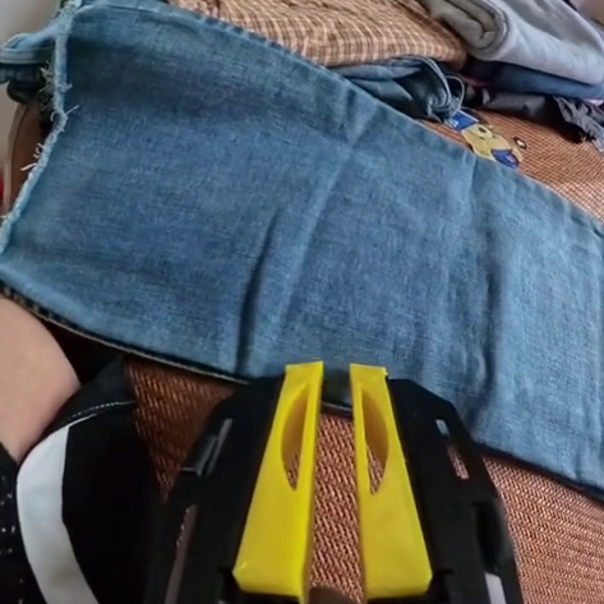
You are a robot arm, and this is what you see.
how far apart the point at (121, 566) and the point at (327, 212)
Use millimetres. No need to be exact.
296 millimeters
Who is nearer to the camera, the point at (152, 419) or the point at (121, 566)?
The point at (121, 566)
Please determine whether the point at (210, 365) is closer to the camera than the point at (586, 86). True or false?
True
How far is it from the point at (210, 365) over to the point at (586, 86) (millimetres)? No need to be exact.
655 millimeters
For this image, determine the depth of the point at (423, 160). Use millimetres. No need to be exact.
354 millimeters
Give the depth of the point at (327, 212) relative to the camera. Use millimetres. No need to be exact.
310 millimeters
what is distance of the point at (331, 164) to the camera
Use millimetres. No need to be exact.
335 millimeters
